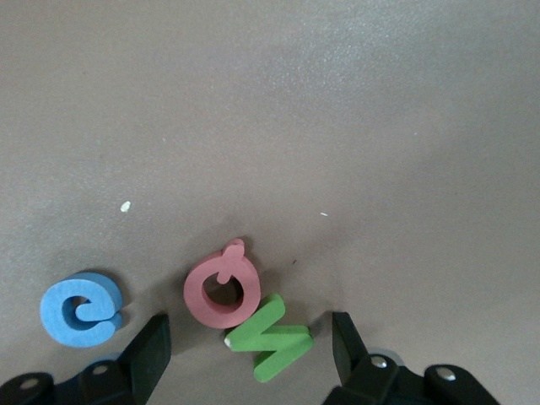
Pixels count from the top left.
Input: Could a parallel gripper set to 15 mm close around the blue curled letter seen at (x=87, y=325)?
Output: no
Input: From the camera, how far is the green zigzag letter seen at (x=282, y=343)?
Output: It's about 148 mm away.
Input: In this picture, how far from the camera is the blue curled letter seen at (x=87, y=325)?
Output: 141 mm.
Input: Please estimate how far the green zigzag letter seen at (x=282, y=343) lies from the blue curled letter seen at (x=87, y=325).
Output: Looks like 86 mm.
